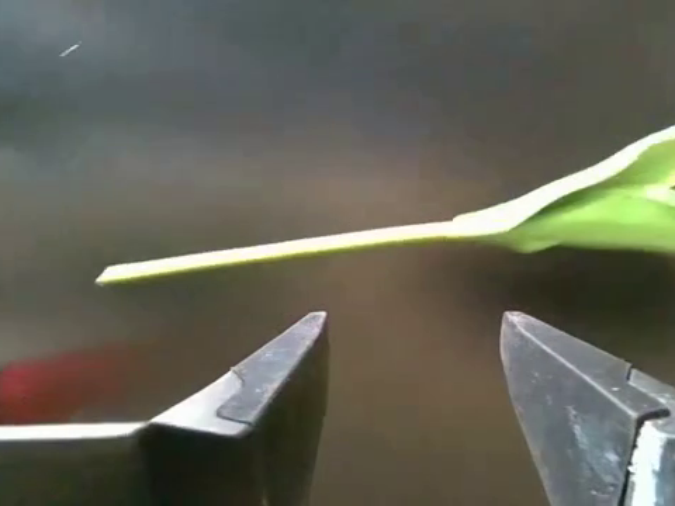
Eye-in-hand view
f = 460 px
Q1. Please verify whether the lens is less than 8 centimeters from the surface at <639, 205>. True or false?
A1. false

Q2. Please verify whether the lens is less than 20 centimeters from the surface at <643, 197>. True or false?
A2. true

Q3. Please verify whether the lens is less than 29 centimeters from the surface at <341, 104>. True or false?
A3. true

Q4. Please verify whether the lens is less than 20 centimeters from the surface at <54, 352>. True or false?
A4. false

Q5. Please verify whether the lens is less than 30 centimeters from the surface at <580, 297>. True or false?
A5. true

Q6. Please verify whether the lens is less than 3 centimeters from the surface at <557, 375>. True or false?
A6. false

